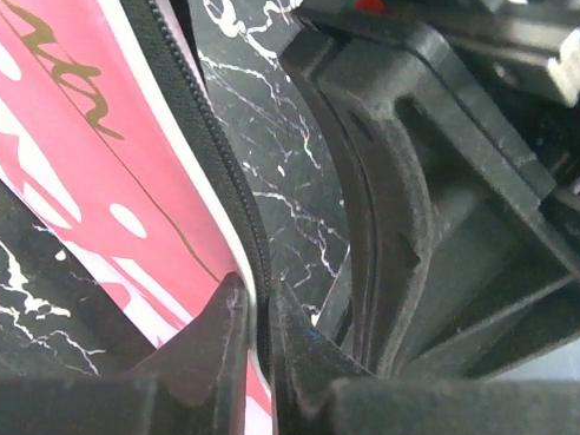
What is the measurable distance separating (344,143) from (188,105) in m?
0.037

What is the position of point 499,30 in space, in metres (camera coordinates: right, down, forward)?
(0.032, -0.029, 0.081)

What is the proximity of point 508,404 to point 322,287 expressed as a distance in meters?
0.375

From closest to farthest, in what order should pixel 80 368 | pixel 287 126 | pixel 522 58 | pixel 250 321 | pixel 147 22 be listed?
1. pixel 522 58
2. pixel 147 22
3. pixel 250 321
4. pixel 80 368
5. pixel 287 126

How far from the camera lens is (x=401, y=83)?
0.282ft

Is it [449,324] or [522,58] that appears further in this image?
[449,324]

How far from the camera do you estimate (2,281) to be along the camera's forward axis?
27.2cm

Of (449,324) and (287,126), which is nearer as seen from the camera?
(449,324)

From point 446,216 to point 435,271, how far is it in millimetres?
24

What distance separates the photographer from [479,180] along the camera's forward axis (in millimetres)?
105

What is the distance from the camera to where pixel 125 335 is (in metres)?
0.314

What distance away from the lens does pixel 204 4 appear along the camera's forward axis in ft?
1.104

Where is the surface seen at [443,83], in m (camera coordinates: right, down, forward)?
(0.026, -0.023, 0.088)

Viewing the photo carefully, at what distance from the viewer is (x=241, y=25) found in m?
0.353

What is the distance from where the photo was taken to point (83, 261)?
0.290 m

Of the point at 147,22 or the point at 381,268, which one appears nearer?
the point at 147,22

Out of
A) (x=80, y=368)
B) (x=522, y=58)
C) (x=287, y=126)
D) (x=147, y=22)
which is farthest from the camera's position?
(x=287, y=126)

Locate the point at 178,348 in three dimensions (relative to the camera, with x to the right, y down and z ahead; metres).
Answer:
(-0.020, 0.023, 0.090)

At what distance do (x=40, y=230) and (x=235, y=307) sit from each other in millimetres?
213

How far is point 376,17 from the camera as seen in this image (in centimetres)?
9.6

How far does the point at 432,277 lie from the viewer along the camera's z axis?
5.08 inches

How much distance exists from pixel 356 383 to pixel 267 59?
355mm
